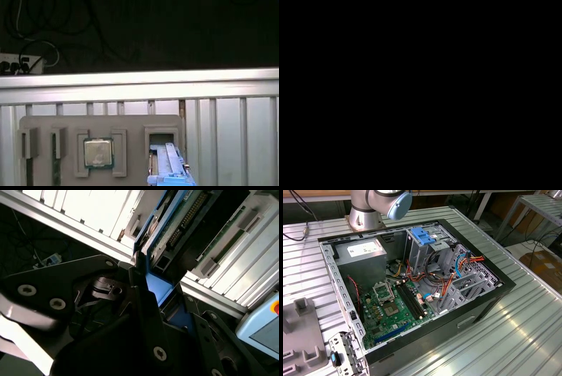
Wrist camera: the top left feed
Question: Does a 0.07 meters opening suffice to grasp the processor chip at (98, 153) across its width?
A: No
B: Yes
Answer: B

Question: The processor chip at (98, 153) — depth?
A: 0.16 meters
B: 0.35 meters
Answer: B

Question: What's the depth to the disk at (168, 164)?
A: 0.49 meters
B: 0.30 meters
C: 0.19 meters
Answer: C

